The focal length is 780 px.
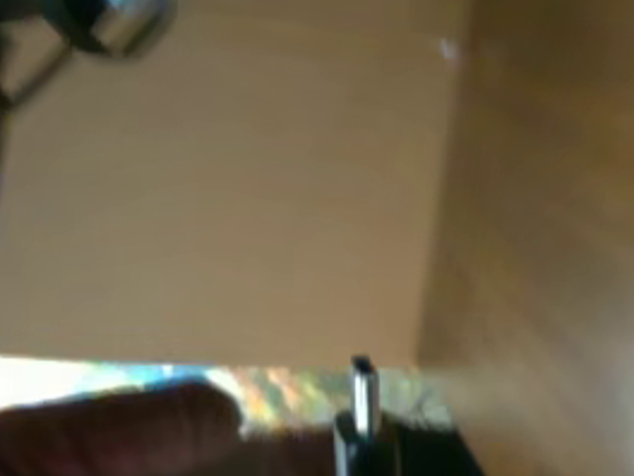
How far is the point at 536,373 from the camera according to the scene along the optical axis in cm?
64.1

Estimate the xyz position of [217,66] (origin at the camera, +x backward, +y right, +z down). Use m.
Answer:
(-0.813, -0.101, -0.176)

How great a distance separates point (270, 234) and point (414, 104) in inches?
8.37

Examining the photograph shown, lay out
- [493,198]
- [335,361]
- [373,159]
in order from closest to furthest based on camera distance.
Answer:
[493,198] < [373,159] < [335,361]

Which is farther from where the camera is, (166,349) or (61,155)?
(166,349)

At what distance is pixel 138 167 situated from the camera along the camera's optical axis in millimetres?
835

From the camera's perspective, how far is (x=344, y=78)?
830 millimetres

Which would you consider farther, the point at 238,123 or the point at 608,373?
the point at 238,123

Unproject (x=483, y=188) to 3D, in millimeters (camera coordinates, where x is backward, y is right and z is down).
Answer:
(-757, 164, -48)

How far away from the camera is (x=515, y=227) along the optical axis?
0.689m

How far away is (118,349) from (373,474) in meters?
0.836

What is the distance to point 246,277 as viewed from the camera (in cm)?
88.5

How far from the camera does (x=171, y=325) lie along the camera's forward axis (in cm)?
88.9

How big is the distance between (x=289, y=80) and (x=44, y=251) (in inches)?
12.50

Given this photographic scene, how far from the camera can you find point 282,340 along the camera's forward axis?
0.912m

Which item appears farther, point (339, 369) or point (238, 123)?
point (339, 369)

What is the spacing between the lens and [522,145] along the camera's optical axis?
0.684 meters

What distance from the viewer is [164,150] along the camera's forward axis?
833mm

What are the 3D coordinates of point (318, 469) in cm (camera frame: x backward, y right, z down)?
(-105.3, 0.3, 31.5)

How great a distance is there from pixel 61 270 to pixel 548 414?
1.739 feet

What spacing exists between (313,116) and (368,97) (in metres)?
0.063

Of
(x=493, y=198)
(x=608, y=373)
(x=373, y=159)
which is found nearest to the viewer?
(x=608, y=373)

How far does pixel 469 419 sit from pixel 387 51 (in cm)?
39.1
